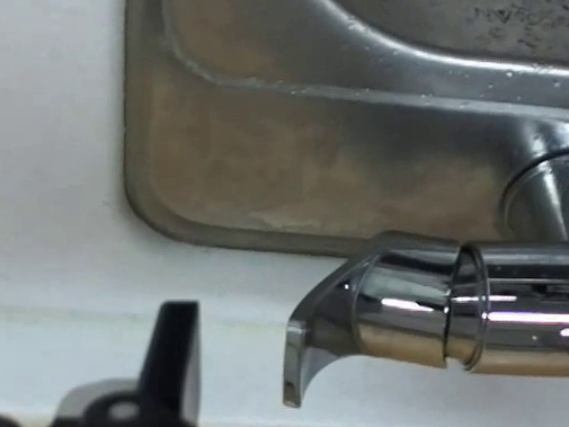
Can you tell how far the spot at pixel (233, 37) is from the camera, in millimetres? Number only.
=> 293
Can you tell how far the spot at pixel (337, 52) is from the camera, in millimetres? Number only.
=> 301
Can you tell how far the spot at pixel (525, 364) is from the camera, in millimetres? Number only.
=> 299
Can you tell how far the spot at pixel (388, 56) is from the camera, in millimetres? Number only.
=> 304
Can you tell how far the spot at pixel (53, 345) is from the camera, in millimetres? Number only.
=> 391
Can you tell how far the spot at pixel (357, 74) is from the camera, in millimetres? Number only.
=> 309
